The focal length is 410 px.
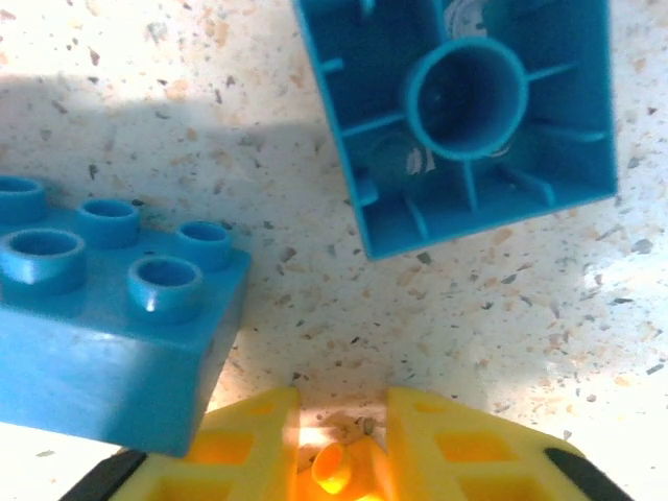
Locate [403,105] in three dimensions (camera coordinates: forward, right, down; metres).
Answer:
(0.051, 0.008, -0.018)

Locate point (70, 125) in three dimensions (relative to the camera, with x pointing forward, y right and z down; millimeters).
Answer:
(70, -46, -22)

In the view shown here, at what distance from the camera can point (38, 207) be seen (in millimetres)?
66

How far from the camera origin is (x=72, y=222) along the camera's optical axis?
0.068 m

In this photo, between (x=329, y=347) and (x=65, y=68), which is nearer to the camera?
(x=65, y=68)

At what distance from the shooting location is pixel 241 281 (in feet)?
0.229

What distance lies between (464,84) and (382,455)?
0.078 metres

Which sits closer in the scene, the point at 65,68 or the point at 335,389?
the point at 65,68

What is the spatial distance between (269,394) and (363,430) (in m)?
0.026

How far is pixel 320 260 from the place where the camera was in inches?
3.10

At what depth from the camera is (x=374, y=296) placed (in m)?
0.082

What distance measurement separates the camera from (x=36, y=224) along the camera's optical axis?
0.212 feet

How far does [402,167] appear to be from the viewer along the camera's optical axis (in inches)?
2.79

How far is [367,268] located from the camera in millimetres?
79

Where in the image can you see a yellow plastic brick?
[245, 459]

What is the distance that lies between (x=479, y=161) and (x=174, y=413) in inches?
2.35
